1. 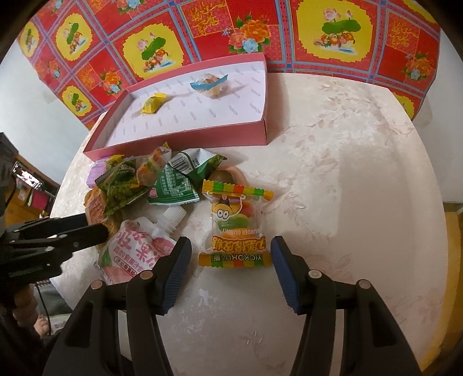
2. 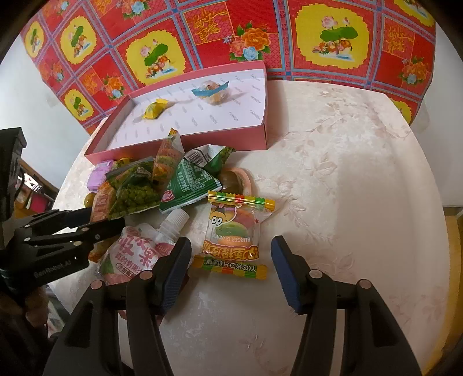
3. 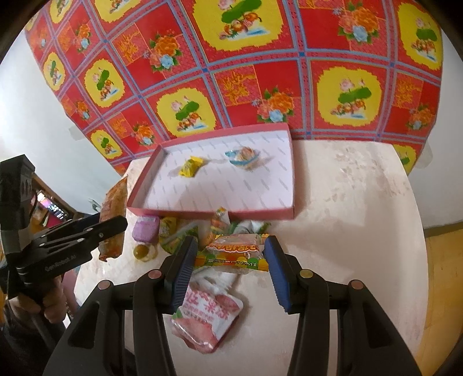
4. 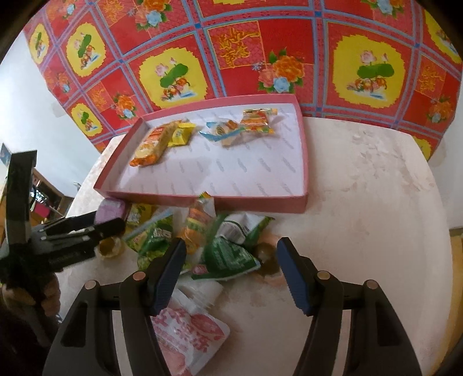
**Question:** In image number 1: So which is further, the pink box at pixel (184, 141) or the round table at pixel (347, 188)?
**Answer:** The pink box.

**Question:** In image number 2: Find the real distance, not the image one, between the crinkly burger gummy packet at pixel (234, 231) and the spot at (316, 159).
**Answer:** 0.102 meters.

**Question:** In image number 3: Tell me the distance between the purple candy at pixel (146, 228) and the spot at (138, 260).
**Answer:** 0.054 meters.

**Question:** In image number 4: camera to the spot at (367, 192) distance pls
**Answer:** 0.146 meters.

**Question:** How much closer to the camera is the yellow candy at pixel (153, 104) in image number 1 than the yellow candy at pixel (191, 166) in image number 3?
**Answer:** 0.076 meters.

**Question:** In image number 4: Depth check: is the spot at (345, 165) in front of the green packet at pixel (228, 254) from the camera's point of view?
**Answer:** No.

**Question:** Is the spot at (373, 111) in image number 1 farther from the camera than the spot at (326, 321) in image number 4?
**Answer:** Yes.

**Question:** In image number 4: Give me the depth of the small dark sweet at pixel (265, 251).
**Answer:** 0.130 meters.

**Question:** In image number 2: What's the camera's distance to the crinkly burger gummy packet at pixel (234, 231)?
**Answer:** 0.115 meters.

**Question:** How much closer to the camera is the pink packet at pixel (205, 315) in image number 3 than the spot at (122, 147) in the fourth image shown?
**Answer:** 0.111 meters.

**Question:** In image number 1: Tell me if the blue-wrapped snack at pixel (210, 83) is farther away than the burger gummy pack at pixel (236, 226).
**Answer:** Yes.

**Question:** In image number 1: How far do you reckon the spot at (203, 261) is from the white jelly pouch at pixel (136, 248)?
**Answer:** 0.054 meters.

